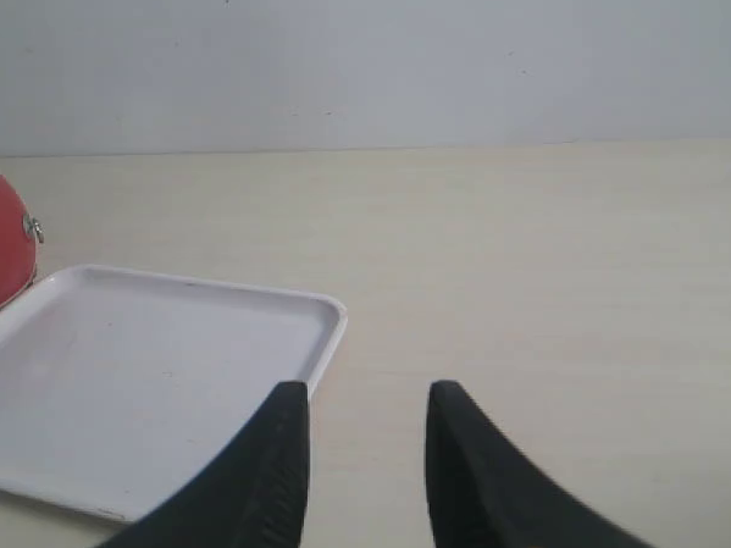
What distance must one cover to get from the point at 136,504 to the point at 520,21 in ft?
1.717

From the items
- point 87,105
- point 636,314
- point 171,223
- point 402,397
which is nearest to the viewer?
point 402,397

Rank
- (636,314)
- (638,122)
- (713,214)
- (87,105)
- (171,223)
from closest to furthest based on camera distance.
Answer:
1. (636,314)
2. (713,214)
3. (171,223)
4. (638,122)
5. (87,105)

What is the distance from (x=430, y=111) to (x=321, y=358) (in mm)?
357

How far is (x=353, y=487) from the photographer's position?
32.1 centimetres

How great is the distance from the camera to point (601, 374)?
0.373m

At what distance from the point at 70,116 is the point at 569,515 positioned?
0.766 metres

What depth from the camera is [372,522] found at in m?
0.304

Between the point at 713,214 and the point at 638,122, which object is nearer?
the point at 713,214

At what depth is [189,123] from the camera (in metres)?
0.692

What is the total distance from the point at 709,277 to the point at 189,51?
538mm

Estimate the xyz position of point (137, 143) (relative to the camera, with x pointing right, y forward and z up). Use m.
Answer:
(-0.272, 0.717, 0.156)

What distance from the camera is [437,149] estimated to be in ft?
2.195

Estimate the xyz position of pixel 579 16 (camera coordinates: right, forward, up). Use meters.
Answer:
(0.203, 0.572, 0.245)

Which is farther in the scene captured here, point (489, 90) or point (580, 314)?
point (489, 90)

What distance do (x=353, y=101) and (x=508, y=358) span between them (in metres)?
0.371

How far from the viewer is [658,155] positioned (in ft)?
2.014

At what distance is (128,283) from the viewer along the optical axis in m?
0.486

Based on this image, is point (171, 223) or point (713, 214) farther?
point (171, 223)

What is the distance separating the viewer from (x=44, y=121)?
0.717 m

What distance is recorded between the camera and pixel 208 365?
1.318 ft

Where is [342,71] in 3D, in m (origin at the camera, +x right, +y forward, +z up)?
(-0.025, 0.633, 0.214)

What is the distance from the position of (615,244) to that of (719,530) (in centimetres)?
24.9
